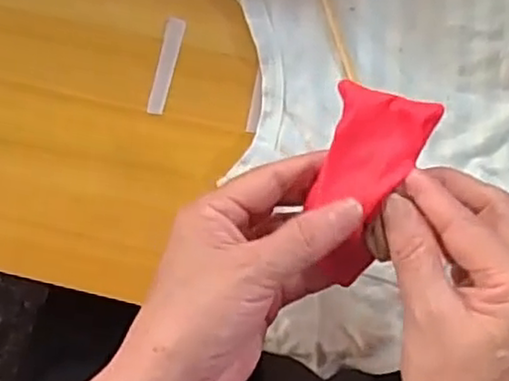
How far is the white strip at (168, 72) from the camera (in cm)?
41.5
